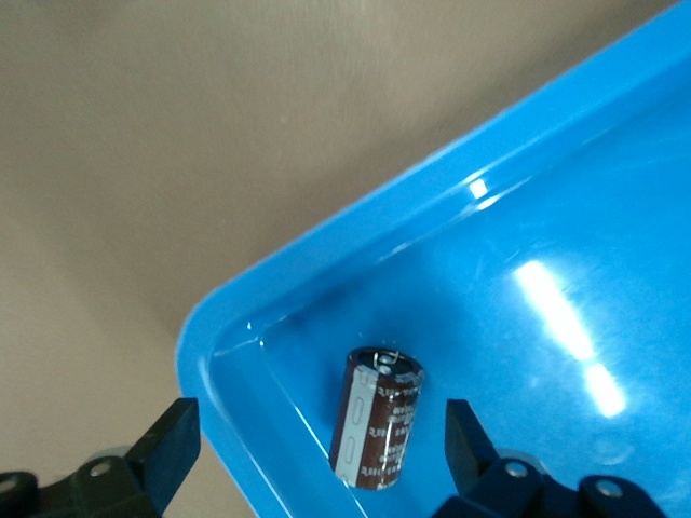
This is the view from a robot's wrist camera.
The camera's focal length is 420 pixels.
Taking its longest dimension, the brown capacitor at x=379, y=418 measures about 0.052 meters.
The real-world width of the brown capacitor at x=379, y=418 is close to 0.028 meters.
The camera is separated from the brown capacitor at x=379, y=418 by 0.147 meters.
